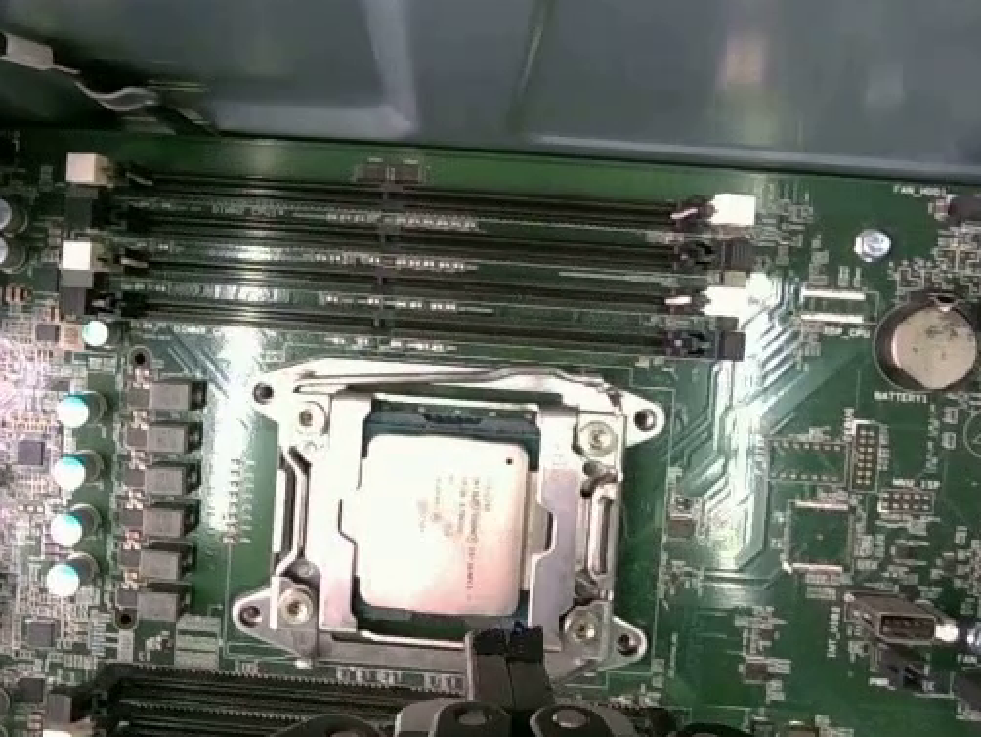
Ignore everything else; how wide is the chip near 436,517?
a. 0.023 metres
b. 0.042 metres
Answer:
b.
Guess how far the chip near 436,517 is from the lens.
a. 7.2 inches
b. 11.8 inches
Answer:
a.
